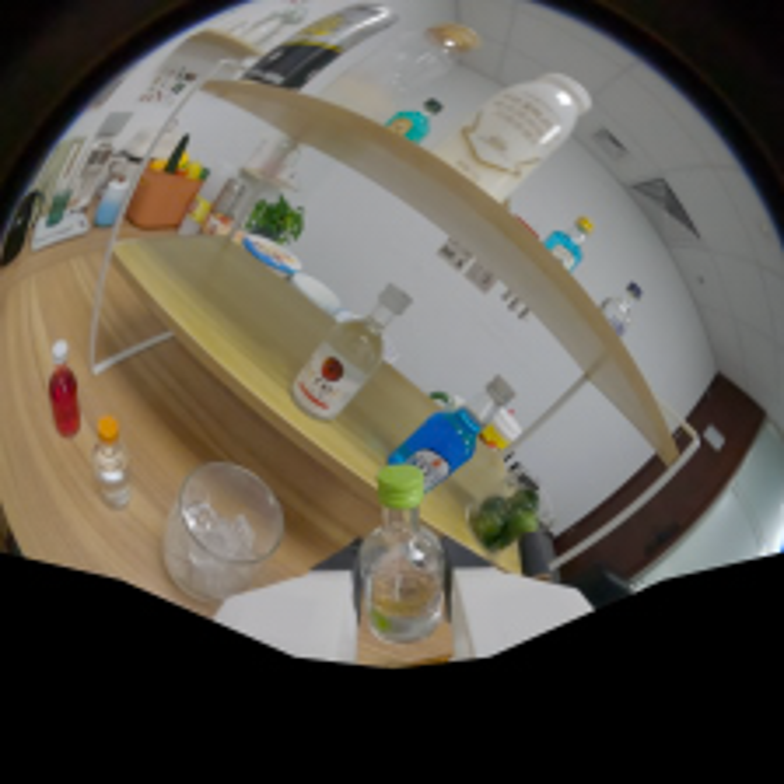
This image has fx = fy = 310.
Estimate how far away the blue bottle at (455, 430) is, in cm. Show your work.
Real span ≈ 3.5 cm
Opposite edges: (438, 413), (475, 450)
Apparent span = √((475 − 438)² + (450 − 413)²) = 52 px
Depth = focal length × real span / apparent span = 310 × 3.5 / 52 = 20.9 cm
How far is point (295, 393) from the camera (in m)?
0.20
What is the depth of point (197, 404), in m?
0.32
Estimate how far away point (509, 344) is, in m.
1.90
